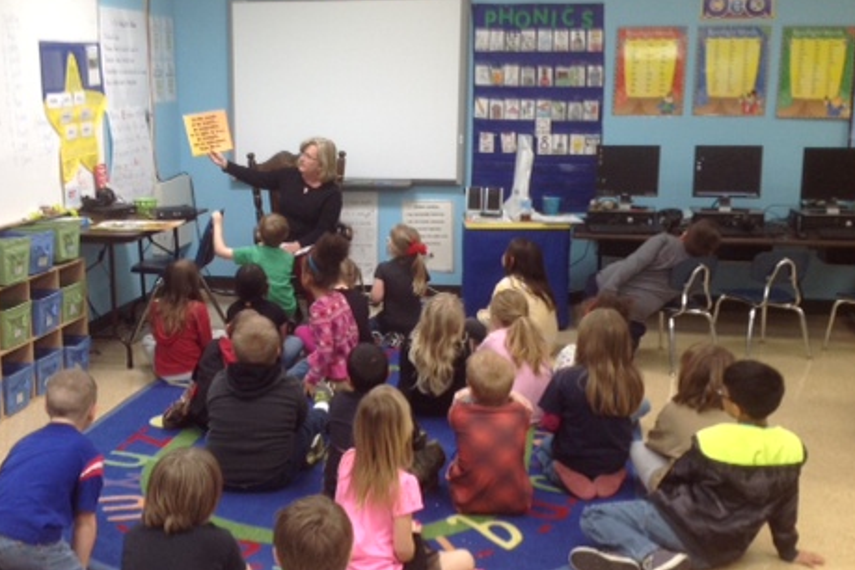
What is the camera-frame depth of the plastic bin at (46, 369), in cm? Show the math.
Opposite edges: (43, 349), (44, 393)
Physical size parallel to the image plane ≈ 22.6 cm
Size in pixels = sqrt((44 - 43)^2 + (393 - 349)^2) = 44 px
Focal length ≈ 1070 px
Distance = focal length * physical size / size in pixels = 1070 * 22.6 / 44 = 549.6 cm
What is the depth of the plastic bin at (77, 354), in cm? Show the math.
Opposite edges: (86, 334), (86, 369)
Physical size parallel to the image plane ≈ 18.9 cm
Size in pixels = 369 - 334 = 35 px
Distance = focal length * physical size / size in pixels = 1070 * 18.9 / 35 = 577.8 cm
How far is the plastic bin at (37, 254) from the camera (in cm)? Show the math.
Opposite edges: (3, 235), (54, 235)
Physical size parallel to the image plane ≈ 26.0 cm
Size in pixels = 54 - 3 = 51 px
Distance = focal length * physical size / size in pixels = 1070 * 26.0 / 51 = 545.5 cm
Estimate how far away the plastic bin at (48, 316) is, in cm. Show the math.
Opposite edges: (44, 289), (45, 334)
Physical size parallel to the image plane ≈ 23.0 cm
Size in pixels = sqrt((45 - 44)^2 + (334 - 289)^2) = 45 px
Distance = focal length * physical size / size in pixels = 1070 * 23.0 / 45 = 546.9 cm
